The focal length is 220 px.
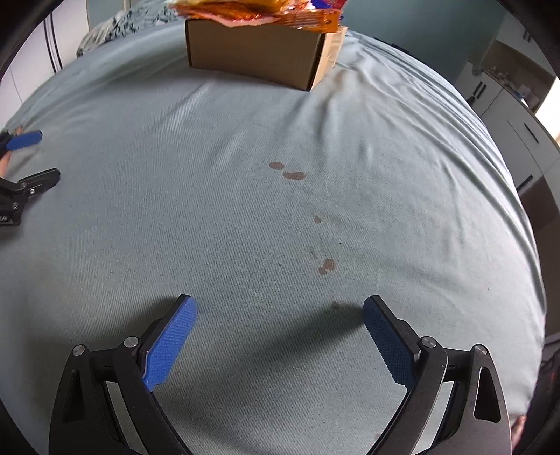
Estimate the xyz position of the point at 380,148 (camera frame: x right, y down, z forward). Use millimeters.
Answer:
(106, -88, 193)

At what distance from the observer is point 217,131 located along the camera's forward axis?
17.1 cm

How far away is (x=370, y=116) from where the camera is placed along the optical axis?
0.706ft

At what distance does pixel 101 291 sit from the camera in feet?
0.30

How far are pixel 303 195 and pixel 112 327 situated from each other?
143 mm

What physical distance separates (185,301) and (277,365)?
0.175ft

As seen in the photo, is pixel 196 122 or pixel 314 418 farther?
pixel 196 122

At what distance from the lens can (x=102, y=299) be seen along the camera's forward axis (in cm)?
9.0

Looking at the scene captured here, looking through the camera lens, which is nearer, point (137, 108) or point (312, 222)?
point (312, 222)

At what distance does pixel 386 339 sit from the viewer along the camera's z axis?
0.08 m

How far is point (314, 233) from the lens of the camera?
5.12 inches

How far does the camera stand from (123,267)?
10.1 cm

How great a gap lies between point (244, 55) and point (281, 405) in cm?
32.3

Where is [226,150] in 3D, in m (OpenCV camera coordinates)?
(-0.039, -0.067, 0.159)

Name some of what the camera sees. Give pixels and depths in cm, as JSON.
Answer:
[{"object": "pale blue bed sheet", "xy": [244, 217], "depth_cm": 12.9}, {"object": "brown cardboard box", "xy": [255, 52], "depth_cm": 19.0}]

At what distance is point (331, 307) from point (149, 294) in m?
0.10

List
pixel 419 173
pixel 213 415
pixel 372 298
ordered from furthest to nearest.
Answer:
1. pixel 419 173
2. pixel 372 298
3. pixel 213 415

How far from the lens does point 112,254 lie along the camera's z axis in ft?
0.34
